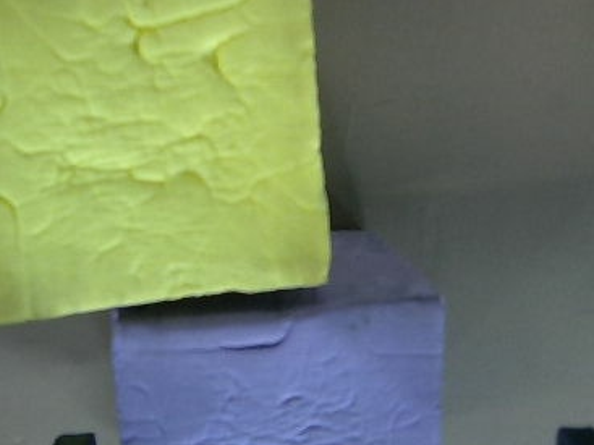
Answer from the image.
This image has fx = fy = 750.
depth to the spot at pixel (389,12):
19 centimeters
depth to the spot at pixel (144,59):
12 centimeters
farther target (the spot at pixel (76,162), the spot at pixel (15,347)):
the spot at pixel (15,347)
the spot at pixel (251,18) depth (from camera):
13 centimeters
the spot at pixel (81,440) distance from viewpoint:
14 centimeters
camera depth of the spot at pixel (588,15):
20 centimeters
